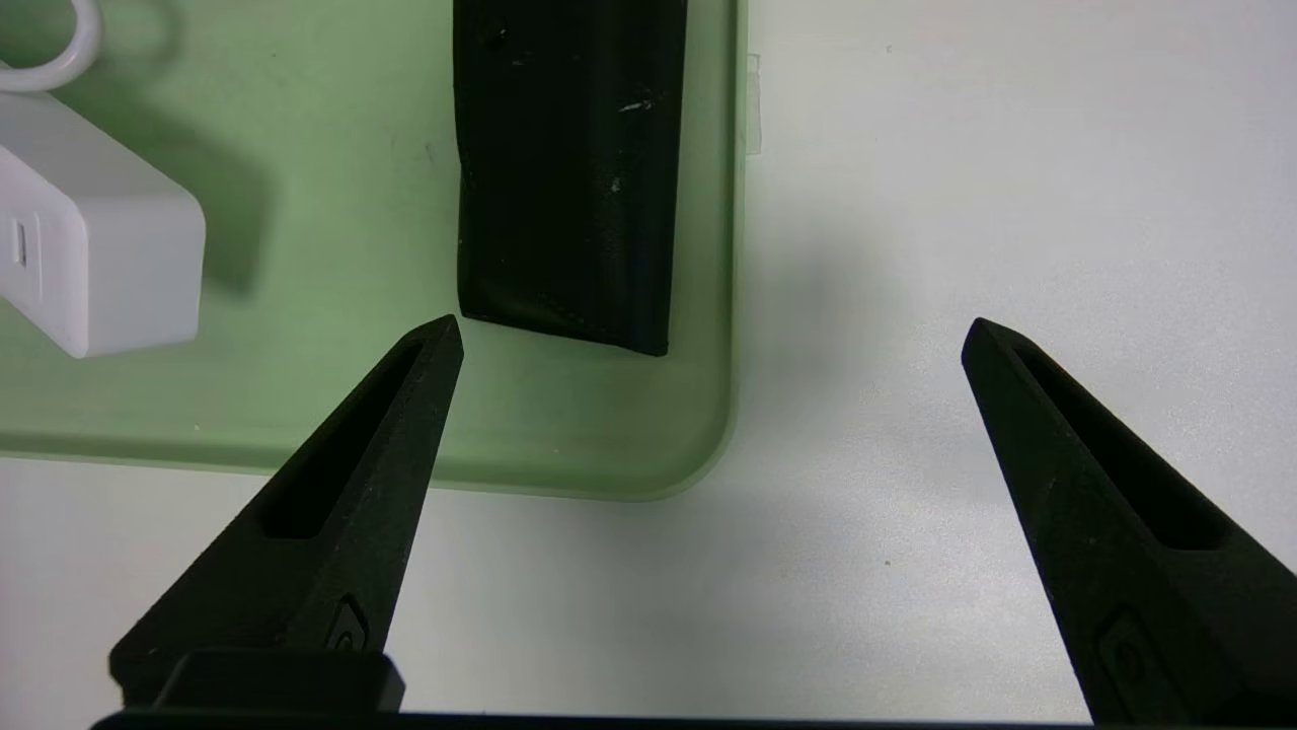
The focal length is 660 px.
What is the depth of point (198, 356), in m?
0.252
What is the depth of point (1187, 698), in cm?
6.4
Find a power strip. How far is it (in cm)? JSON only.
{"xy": [101, 224], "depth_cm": 17.8}
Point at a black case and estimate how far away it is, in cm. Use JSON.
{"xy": [569, 64], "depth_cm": 17.4}
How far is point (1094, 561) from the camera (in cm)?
7.8
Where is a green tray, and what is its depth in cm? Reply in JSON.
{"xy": [277, 97], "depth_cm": 23.5}
